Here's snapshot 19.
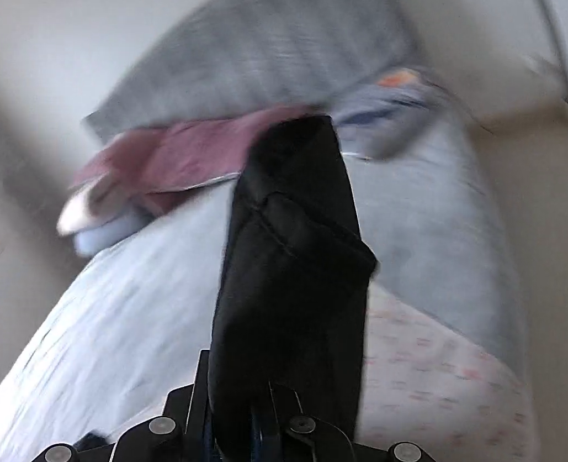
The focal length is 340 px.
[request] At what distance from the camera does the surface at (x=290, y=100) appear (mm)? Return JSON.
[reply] {"value_mm": 1380}
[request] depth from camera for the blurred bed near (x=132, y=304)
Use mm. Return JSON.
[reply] {"value_mm": 879}
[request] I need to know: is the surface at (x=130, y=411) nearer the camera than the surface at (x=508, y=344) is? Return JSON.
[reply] {"value": false}
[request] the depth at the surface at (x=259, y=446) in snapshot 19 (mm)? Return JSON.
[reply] {"value_mm": 70}
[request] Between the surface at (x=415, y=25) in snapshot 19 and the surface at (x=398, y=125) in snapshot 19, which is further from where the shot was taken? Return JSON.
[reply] {"value": "surface at (x=415, y=25) in snapshot 19"}
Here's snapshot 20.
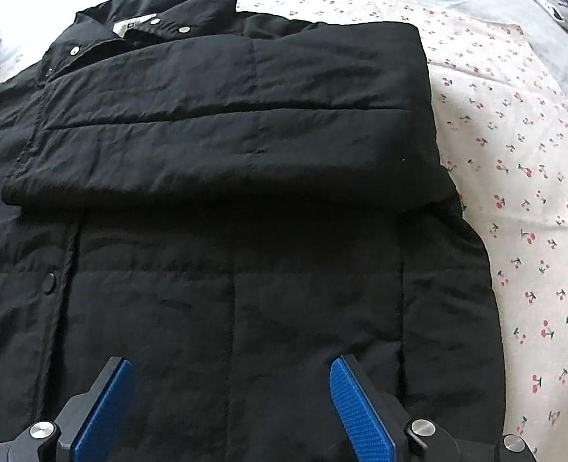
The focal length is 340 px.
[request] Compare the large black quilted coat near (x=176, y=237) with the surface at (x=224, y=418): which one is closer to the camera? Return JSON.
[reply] {"value": "surface at (x=224, y=418)"}
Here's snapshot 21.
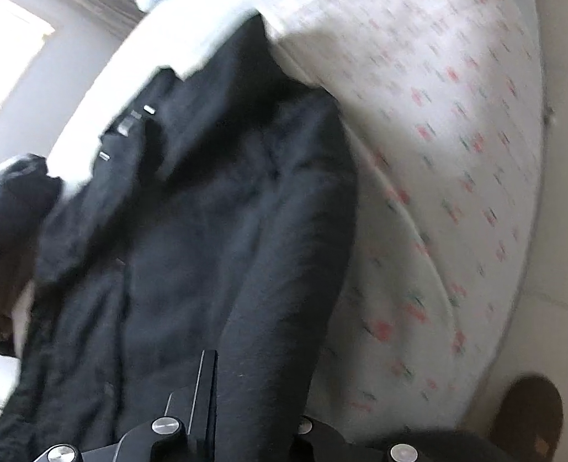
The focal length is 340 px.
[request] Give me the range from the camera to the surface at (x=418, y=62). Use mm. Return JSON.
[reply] {"value_mm": 283}
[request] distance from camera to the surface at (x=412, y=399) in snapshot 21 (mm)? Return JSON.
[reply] {"value_mm": 180}
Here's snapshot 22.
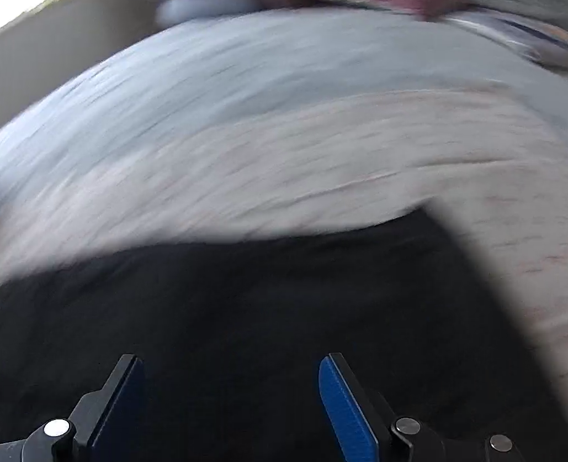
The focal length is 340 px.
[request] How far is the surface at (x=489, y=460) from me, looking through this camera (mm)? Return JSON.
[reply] {"value_mm": 58}
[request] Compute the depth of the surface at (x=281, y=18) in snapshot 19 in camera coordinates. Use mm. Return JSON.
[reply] {"value_mm": 1187}
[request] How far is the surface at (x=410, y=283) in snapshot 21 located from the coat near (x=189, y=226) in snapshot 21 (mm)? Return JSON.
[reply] {"value_mm": 231}
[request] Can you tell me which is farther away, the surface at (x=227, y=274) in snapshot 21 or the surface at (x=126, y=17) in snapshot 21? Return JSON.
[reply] {"value": "surface at (x=126, y=17) in snapshot 21"}
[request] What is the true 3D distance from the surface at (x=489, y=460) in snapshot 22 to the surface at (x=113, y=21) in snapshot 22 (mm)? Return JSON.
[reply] {"value_mm": 2708}
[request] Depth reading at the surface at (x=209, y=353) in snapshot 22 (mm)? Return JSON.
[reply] {"value_mm": 193}
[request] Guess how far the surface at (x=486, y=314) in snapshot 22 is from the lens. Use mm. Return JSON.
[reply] {"value_mm": 200}
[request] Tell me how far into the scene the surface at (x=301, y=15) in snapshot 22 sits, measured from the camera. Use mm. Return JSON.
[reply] {"value_mm": 1001}
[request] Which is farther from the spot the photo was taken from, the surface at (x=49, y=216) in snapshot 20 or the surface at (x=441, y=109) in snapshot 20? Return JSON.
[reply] {"value": "surface at (x=441, y=109) in snapshot 20"}
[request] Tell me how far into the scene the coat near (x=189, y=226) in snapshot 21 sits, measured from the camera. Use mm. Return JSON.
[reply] {"value_mm": 344}
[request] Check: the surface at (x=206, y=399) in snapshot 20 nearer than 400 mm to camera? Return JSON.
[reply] {"value": true}
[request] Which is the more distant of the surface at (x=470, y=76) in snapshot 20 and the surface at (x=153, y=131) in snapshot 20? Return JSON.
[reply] {"value": "surface at (x=470, y=76) in snapshot 20"}
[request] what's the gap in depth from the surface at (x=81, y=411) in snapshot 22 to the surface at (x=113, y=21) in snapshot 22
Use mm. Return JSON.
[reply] {"value_mm": 1821}
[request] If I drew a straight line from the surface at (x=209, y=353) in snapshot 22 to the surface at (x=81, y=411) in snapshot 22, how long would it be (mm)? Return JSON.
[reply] {"value_mm": 128}
